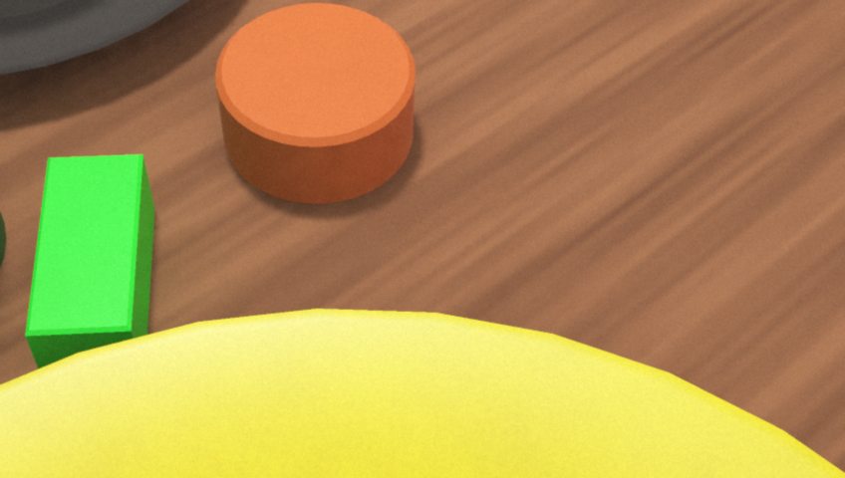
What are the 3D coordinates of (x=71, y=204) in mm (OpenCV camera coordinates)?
(-72, -7, 264)

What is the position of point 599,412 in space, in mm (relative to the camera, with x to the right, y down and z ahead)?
(33, 32, 237)

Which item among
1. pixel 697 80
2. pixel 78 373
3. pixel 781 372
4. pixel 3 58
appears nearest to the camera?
pixel 78 373

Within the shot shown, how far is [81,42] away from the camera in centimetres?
29.8

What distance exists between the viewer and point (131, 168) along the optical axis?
0.270 meters

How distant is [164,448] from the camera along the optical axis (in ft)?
0.769

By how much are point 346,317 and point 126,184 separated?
59mm

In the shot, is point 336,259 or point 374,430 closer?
point 374,430

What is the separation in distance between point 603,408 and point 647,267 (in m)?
0.056

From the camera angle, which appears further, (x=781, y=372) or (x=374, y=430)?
(x=781, y=372)

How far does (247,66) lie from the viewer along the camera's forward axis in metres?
0.286

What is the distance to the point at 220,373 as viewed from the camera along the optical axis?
0.783ft

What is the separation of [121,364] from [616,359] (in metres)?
0.091

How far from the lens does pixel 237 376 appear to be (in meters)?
0.239

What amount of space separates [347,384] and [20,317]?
0.254ft

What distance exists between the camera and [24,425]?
0.230 metres

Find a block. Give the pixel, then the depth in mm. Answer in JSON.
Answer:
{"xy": [91, 256], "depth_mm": 256}

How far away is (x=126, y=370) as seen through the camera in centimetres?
23.6
